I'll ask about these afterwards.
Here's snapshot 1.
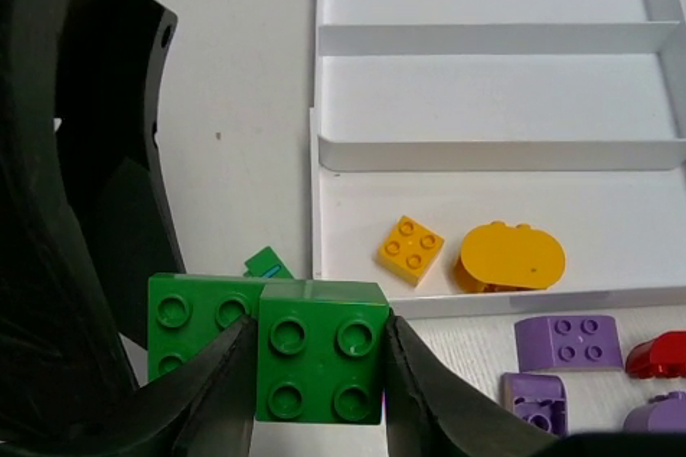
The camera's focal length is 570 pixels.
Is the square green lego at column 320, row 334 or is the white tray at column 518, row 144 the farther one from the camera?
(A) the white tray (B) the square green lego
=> A
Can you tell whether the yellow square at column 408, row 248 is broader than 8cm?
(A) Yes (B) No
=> B
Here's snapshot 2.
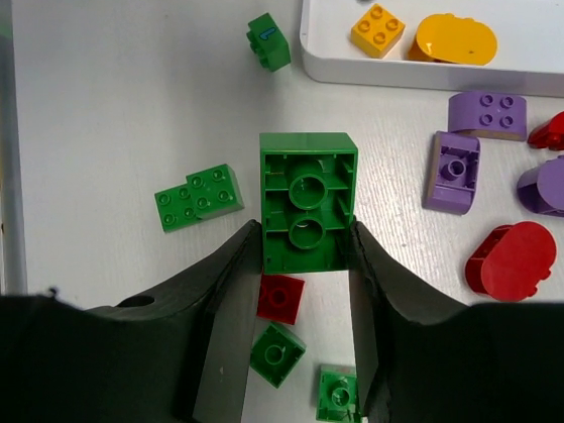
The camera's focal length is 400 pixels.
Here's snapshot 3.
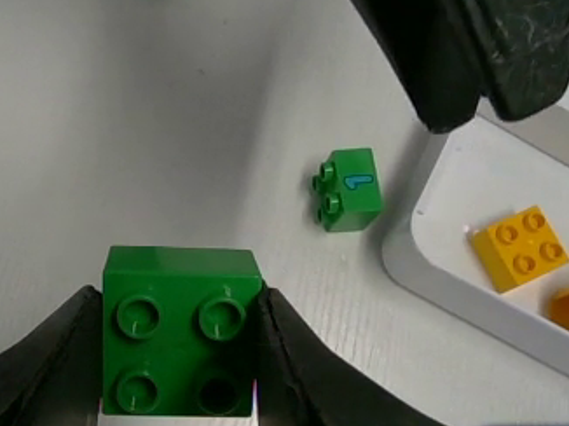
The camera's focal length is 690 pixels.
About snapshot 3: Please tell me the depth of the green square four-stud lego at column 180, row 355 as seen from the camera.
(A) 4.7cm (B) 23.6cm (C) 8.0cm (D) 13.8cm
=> D
